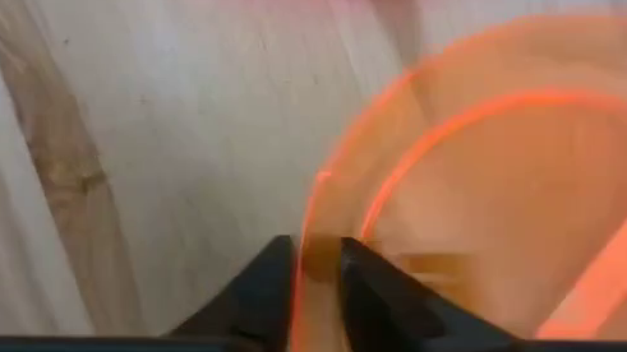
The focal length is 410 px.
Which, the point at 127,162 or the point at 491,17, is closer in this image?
the point at 127,162

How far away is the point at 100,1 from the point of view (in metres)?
0.105

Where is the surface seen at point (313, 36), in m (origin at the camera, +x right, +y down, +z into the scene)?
(0.000, -0.038, 0.115)

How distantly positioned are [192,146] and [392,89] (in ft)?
0.188

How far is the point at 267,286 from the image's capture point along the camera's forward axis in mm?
74

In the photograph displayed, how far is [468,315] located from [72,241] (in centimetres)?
9.1

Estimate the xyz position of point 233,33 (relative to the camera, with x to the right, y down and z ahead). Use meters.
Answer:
(-0.022, -0.038, 0.110)

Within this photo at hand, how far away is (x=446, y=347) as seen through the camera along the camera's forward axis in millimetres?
56

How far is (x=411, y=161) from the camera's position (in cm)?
11.7

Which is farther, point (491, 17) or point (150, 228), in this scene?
point (491, 17)

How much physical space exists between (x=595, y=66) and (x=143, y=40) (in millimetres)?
134

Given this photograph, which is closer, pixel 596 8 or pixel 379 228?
pixel 379 228

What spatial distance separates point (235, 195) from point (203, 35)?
44mm

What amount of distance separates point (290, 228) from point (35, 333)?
0.069 meters

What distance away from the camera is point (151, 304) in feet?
0.338

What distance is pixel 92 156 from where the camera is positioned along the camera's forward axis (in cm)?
10.2

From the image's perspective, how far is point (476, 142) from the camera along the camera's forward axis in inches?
4.81

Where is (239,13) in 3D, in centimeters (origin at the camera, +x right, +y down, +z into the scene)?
(-2.0, -4.4, 11.0)

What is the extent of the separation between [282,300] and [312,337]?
0.041 meters

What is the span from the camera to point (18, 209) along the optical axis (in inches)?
3.83

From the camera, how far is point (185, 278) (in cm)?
10.2
